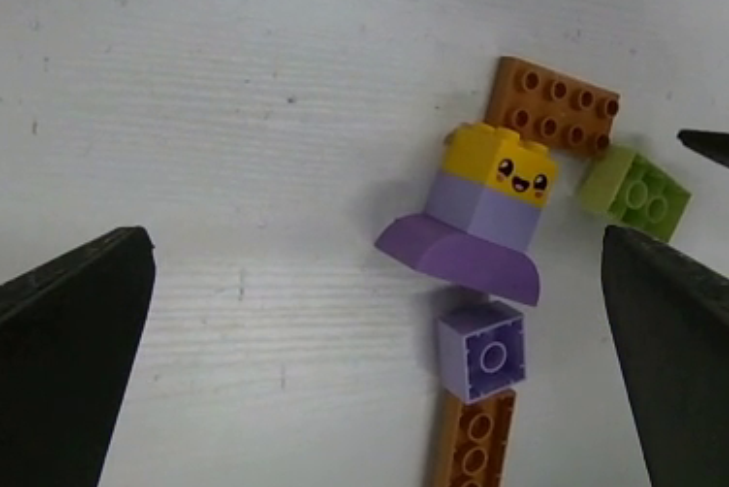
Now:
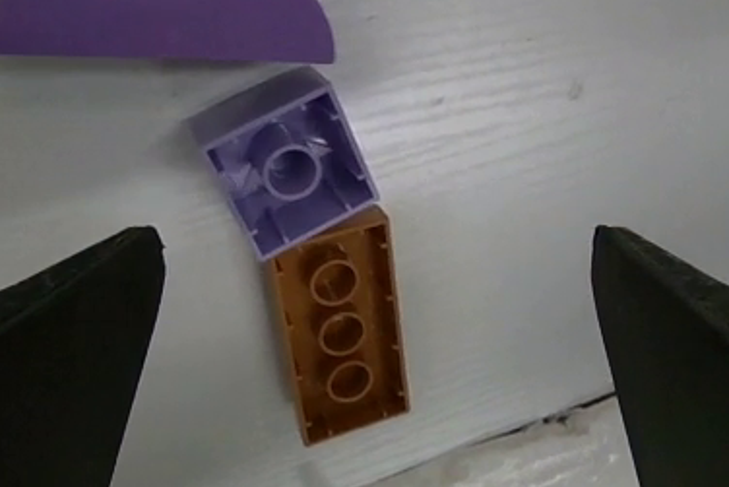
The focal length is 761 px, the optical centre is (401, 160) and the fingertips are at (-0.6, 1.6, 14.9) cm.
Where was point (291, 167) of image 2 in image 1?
[492, 354]
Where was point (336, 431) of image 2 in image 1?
out of view
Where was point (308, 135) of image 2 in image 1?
[504, 338]
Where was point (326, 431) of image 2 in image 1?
out of view
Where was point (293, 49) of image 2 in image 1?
[519, 296]
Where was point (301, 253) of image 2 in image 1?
[474, 405]
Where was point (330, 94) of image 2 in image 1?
[522, 320]
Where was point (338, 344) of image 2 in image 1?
[470, 467]
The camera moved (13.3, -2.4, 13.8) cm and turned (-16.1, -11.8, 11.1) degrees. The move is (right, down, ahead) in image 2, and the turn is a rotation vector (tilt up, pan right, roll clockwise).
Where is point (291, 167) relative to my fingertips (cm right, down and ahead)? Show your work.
Match in image 1: (492, 354)
Lens distortion: small
Corrected for the turn = (492, 354) rotated by (16.1, 11.8, -11.1) degrees = (669, 104)
Shift in x = 669 - 291 = 378 px
Pixels from centre = 669 - 401 = 268 px
Depth = (focal length * move right - pixels from centre * move ahead) / shift = (761 * 13.3 - 268 * 13.8) / 378 = (10121.3 - 3698.4) / 378 = 6422.9 / 378 = 17.0 cm
Right of the camera = (x - centre x) * depth / focal length = (291 - 401) * 17.0 / 761 = -2.5 cm
Down from the camera = (y - centre y) * depth / focal length = (167 - 160) * 17.0 / 761 = 0.2 cm
Offset = (right, down, depth) - fingertips = (-2.5, 0.2, 17.0) - (-0.6, 1.6, 14.9) = (-1.9, -1.4, 2.1) cm
Between the fingers? no
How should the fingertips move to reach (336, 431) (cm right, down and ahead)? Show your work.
Match in image 1: out of view, so can't triangulate
Depth: about 21.0 cm
Right of the camera = (x - centre x) * depth / focal length = (336 - 401) * 21.0 / 761 = -1.8 cm
Down from the camera = (y - centre y) * depth / focal length = (431 - 160) * 21.0 / 761 = 7.5 cm
Offset = (right, down, depth) - fingertips = (-1.8, 7.5, 21.0) - (-0.6, 1.6, 14.9) = (-1.2, 5.9, 6.1) cm
Between the fingers? no
